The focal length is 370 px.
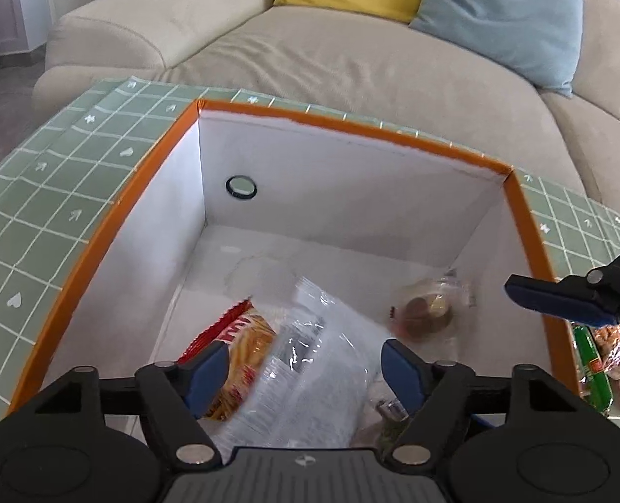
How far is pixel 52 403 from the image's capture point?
68 millimetres

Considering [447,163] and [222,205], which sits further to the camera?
[222,205]

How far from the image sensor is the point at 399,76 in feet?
1.764

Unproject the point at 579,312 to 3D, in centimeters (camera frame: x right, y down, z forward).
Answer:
(10.3, 2.3, 11.2)

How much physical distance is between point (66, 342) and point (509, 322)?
0.219m

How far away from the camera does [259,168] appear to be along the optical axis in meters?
0.246

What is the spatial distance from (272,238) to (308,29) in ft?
1.801

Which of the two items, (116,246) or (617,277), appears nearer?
(617,277)

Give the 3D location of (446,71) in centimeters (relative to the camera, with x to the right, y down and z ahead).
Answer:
(25.3, -33.4, 59.0)

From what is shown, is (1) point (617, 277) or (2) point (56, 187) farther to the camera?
(2) point (56, 187)

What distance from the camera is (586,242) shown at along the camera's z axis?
1.198ft

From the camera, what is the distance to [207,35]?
610 millimetres

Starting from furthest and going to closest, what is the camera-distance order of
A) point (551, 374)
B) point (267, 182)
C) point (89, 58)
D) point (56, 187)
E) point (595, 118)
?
point (595, 118)
point (89, 58)
point (56, 187)
point (267, 182)
point (551, 374)

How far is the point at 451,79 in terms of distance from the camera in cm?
57.2

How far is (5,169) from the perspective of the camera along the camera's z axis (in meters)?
0.311

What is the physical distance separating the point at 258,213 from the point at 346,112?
0.256 meters

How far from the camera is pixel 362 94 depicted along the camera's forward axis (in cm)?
48.9

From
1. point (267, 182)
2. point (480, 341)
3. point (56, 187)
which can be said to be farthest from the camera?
point (56, 187)

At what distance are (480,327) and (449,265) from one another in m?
0.080

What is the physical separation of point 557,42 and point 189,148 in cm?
92.3

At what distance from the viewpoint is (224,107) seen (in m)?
0.212

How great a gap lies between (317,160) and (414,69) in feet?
1.493

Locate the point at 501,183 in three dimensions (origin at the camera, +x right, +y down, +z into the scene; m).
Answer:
(0.127, -0.046, 0.219)
